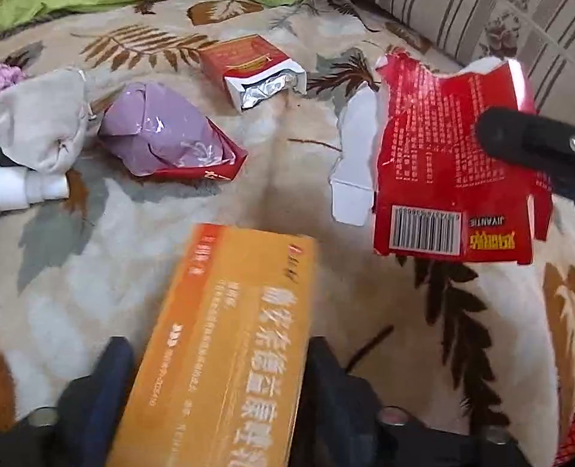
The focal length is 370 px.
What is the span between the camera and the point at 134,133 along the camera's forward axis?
162 mm

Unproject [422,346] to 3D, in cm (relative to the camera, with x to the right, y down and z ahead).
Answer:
(5.9, 4.7, 14.5)

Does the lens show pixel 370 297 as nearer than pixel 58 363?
No

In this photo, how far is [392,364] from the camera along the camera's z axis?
13.6 centimetres

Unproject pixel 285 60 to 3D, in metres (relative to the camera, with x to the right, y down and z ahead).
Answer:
(0.003, -0.129, 0.253)

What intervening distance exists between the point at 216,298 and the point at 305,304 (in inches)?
1.06

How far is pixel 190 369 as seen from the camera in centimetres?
9.0

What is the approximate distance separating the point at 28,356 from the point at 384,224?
0.143 m

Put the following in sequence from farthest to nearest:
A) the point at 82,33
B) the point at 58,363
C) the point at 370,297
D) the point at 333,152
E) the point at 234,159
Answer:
the point at 82,33
the point at 333,152
the point at 234,159
the point at 370,297
the point at 58,363

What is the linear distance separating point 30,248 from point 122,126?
0.075 metres

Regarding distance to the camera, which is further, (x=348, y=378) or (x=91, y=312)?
(x=91, y=312)

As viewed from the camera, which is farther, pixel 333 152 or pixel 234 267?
pixel 333 152

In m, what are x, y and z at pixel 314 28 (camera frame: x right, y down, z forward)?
(0.047, -0.275, 0.442)

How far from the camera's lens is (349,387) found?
0.090 metres

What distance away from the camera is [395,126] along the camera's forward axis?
140 millimetres

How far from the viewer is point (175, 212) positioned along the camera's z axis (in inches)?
6.64

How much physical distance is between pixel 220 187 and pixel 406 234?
0.314 feet

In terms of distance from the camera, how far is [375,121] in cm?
13.8

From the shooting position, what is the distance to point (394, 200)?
0.140 metres

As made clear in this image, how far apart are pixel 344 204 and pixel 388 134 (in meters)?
0.035

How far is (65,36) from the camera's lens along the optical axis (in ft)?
0.992

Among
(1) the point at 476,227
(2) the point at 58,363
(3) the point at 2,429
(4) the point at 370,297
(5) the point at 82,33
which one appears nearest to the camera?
(3) the point at 2,429
